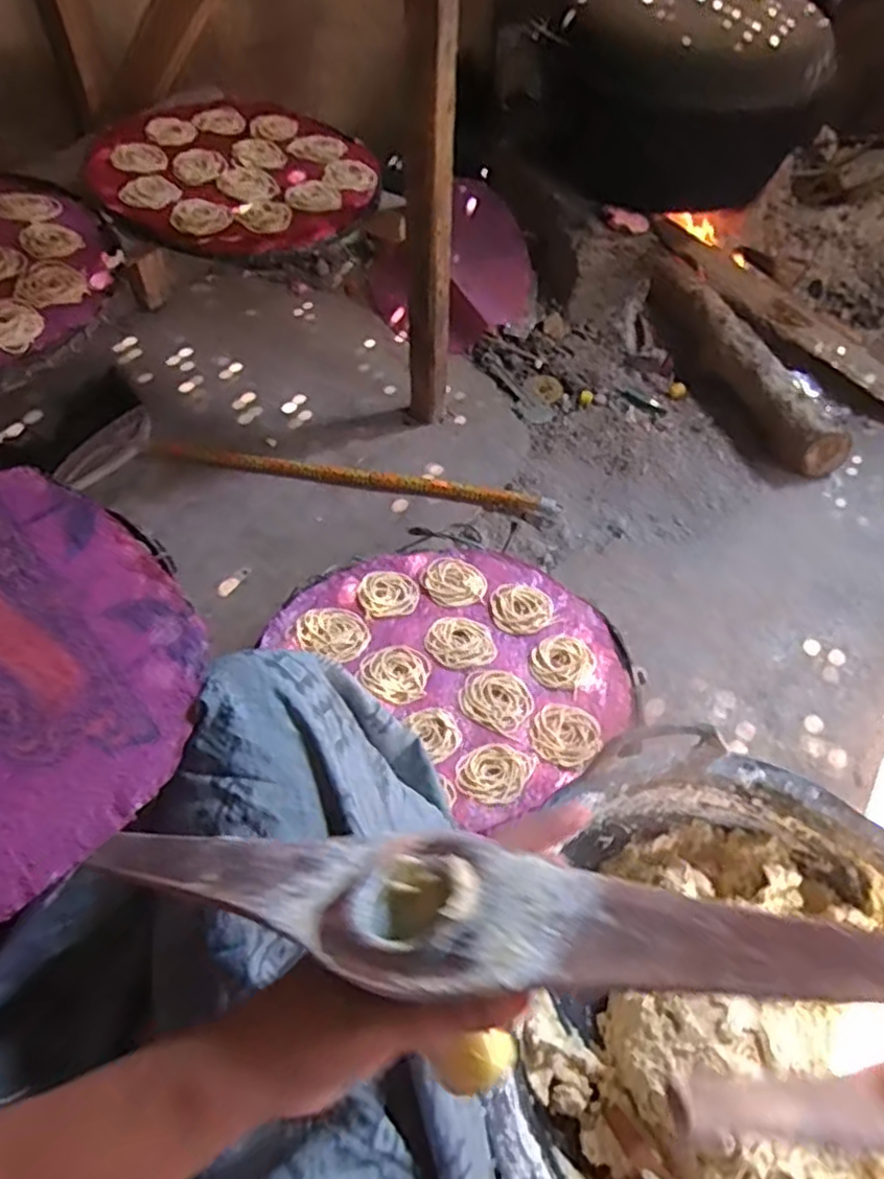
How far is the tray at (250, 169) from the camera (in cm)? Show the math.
Edges: (86, 157), (375, 202)
Actual span ≈ 39.4 cm
Span in the image = √((375 − 86)² + (202 − 157)²) = 292 px
Focal length ≈ 710 px
Distance = focal length × actual span ÷ span in the image = 710 × 39.4 ÷ 292 = 95.8 cm
